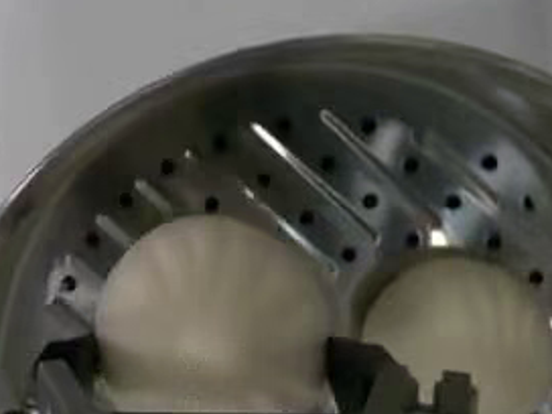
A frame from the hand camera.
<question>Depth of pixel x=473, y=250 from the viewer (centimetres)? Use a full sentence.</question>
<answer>The distance from the camera to pixel x=473, y=250 is 29.9 cm.</answer>
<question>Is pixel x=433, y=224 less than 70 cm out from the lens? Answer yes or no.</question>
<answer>Yes.</answer>
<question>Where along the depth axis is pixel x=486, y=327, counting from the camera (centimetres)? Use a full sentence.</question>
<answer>From the look of it, pixel x=486, y=327 is 26.9 cm from the camera.</answer>
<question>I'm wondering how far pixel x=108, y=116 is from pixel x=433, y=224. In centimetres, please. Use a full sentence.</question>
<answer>As the crow flies, pixel x=433, y=224 to pixel x=108, y=116 is 15.3 cm.</answer>
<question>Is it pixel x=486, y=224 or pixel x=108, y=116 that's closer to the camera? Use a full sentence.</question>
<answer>Of pixel x=486, y=224 and pixel x=108, y=116, the camera is closer to pixel x=108, y=116.</answer>
